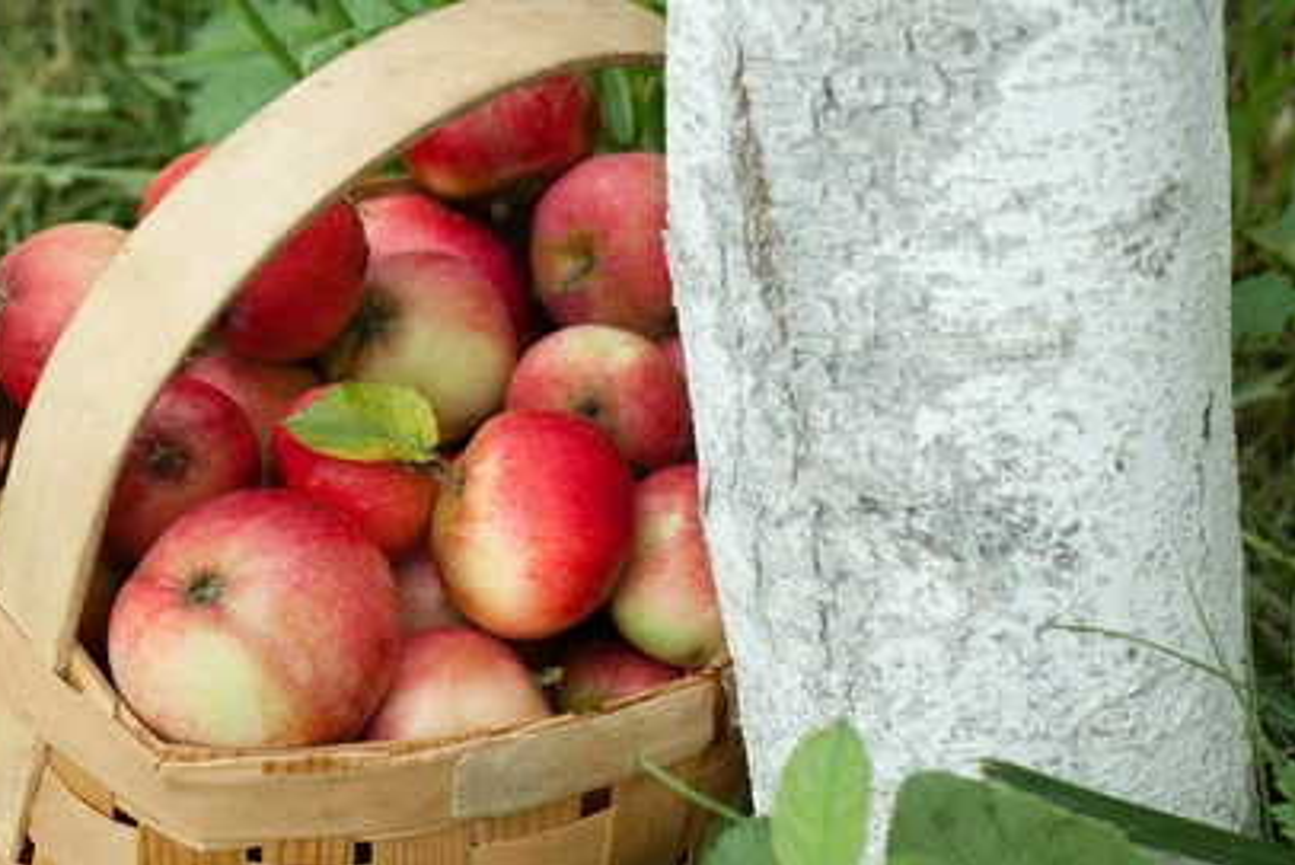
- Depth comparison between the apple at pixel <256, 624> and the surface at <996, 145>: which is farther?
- the apple at pixel <256, 624>
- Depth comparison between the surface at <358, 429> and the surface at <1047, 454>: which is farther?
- the surface at <358, 429>
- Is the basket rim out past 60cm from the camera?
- yes
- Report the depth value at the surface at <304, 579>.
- about 81.6cm
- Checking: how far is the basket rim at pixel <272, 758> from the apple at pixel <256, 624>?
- about 4.9cm
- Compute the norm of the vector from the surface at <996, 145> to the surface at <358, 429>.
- about 22.0cm
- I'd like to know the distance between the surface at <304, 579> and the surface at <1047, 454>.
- about 20.2cm
